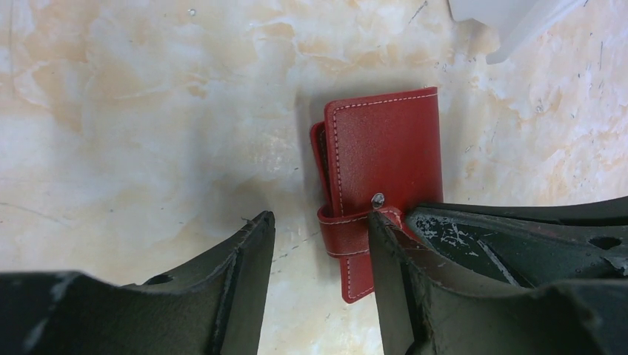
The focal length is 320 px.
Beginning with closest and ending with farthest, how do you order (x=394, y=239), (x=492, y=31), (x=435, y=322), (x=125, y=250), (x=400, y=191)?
1. (x=435, y=322)
2. (x=394, y=239)
3. (x=125, y=250)
4. (x=400, y=191)
5. (x=492, y=31)

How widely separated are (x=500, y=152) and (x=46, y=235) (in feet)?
0.876

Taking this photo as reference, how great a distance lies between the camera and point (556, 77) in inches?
10.06

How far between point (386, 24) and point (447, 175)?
4.10 inches

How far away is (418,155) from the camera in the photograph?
0.558 feet

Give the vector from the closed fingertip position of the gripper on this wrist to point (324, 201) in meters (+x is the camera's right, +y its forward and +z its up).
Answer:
(0.003, 0.018, 0.007)

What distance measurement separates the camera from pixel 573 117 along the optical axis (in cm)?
28.1

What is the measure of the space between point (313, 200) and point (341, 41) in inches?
3.14

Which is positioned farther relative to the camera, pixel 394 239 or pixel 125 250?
pixel 125 250

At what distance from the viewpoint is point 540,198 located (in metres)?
0.278

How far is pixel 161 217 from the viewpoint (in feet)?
0.426

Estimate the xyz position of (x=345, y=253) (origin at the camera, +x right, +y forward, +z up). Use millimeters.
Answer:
(13, 157, -37)

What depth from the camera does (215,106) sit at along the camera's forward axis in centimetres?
13.3

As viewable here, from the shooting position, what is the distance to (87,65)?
4.30 inches

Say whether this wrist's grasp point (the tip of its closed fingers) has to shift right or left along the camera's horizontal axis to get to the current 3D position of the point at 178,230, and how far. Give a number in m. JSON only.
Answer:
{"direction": "left", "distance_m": 0.059}

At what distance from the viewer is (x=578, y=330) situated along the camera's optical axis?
3.3cm

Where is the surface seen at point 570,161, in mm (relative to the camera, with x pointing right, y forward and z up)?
(234, 293, 15)

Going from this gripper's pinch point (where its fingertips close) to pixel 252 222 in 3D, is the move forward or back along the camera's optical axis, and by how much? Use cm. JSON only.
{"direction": "back", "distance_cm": 2.2}

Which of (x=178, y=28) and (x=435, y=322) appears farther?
(x=178, y=28)

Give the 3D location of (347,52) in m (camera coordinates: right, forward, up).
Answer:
(0.014, 0.158, 0.062)

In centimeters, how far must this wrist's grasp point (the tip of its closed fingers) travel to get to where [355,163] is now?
3.1

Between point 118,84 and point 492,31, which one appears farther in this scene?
point 492,31

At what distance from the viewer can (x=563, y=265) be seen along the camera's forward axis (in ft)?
0.431

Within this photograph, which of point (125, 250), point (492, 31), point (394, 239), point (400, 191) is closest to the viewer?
point (394, 239)

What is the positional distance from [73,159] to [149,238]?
1.57 inches

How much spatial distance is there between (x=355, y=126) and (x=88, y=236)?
116mm

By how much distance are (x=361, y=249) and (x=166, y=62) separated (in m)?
0.119
